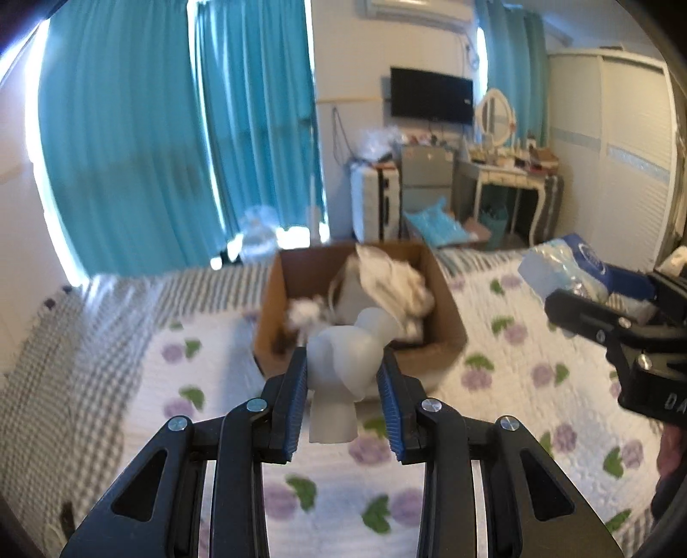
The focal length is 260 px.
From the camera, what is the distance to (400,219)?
1.823m

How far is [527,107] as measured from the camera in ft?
5.040

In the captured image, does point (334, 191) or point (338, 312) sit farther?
point (334, 191)

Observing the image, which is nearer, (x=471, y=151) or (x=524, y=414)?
(x=524, y=414)

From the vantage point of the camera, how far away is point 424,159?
1.606 m

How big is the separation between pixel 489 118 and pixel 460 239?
1298mm

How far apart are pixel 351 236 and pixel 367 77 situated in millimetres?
1363

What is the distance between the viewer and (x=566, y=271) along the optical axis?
0.101m

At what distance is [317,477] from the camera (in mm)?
237

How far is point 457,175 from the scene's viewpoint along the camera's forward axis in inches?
73.29

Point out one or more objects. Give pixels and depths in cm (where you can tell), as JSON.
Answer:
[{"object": "checked blanket", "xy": [65, 344]}, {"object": "pack", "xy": [567, 266], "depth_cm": 10.4}, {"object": "floral quilt", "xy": [515, 386], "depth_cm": 30.7}, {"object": "white wardrobe", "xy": [623, 150]}, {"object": "soft white toy", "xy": [344, 365], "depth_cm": 10.1}, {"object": "suitcase", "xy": [374, 202], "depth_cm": 172.7}]

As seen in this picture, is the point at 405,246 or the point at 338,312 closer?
the point at 338,312

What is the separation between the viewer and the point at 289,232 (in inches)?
87.95

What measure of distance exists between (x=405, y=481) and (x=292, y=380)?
0.240m

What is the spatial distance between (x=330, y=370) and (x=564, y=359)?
1.385 feet

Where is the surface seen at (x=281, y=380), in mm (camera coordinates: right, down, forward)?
(-23, 34, 94)

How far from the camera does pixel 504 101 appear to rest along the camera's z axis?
1.524 meters

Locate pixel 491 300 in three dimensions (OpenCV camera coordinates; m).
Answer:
(0.273, 0.021, 0.430)
